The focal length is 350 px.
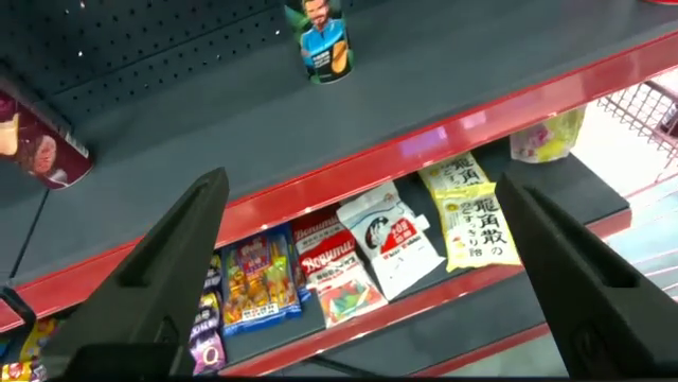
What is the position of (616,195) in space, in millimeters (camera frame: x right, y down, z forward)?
(550, -3, 683)

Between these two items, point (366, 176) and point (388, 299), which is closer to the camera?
point (366, 176)

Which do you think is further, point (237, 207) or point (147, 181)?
point (147, 181)

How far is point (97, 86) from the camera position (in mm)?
509

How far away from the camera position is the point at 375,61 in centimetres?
42.8

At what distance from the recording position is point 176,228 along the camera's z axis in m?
0.095

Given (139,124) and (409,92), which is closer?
(409,92)

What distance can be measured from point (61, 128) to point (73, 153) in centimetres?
3.2

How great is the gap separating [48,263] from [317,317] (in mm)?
438

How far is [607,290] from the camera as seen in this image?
76 millimetres

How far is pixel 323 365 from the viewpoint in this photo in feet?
3.246

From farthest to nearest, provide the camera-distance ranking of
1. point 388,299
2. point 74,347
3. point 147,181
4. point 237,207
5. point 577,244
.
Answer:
1. point 388,299
2. point 147,181
3. point 237,207
4. point 577,244
5. point 74,347

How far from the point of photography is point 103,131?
503mm

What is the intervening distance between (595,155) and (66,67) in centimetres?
102.4

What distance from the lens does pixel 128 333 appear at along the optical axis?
2.59 inches

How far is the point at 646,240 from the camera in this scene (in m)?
1.132

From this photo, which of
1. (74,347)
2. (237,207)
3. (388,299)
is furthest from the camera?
(388,299)

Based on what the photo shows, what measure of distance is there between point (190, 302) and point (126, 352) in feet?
0.102

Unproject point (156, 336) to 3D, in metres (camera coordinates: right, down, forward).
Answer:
(-0.039, 0.030, 0.074)

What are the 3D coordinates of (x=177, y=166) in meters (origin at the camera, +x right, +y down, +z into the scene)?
(-0.188, -0.036, 0.400)

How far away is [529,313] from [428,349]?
294mm

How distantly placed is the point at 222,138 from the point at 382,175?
0.661ft

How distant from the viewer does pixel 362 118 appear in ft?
1.191
